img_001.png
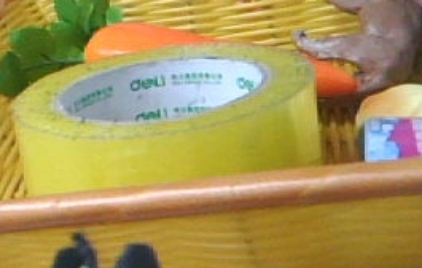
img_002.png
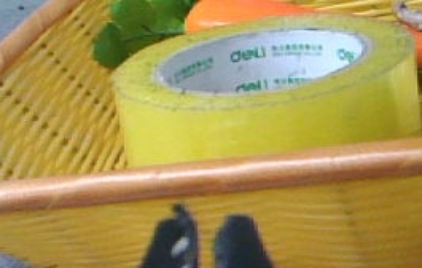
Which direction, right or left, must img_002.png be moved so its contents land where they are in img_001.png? left
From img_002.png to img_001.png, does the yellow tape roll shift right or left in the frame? left
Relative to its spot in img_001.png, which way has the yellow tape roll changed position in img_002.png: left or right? right
